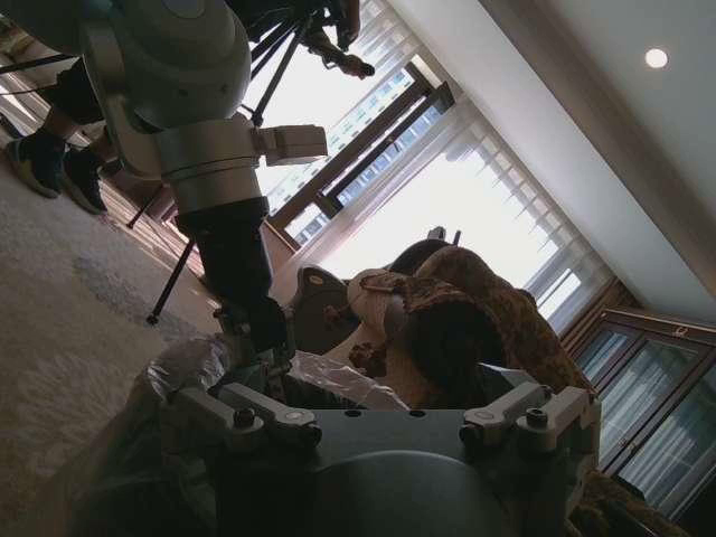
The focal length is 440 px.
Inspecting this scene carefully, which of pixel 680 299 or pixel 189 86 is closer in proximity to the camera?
pixel 189 86

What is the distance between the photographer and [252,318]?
31.9cm

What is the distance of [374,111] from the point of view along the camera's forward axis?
355.8 cm

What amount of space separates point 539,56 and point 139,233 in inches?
97.75

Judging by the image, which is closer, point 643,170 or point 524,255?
point 643,170

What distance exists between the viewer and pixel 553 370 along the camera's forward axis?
1728 mm

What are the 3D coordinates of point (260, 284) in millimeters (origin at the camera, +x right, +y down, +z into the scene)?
(-68, 10, 324)

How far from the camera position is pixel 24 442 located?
59.0 centimetres

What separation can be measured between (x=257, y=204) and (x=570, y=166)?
10.933 ft

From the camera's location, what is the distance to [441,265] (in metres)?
1.62

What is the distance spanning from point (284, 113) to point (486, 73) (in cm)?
151.1

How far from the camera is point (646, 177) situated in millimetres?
2812

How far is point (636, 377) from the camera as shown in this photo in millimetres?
3024

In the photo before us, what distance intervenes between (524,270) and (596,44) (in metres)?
1.85

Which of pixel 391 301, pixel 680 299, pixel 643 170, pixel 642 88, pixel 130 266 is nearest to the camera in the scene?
pixel 391 301

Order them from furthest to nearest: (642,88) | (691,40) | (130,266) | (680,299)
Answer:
(680,299) → (642,88) → (691,40) → (130,266)

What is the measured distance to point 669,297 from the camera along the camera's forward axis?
133.02 inches

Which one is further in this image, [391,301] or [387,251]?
[387,251]

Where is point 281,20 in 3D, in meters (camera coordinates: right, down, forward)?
(-0.249, -0.873, 1.511)

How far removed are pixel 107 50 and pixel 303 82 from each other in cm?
341.7

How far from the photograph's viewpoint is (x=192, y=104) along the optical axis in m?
0.28

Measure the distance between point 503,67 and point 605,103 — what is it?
67.4 centimetres

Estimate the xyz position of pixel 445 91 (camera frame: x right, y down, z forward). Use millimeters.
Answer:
(765, -1488, 3592)
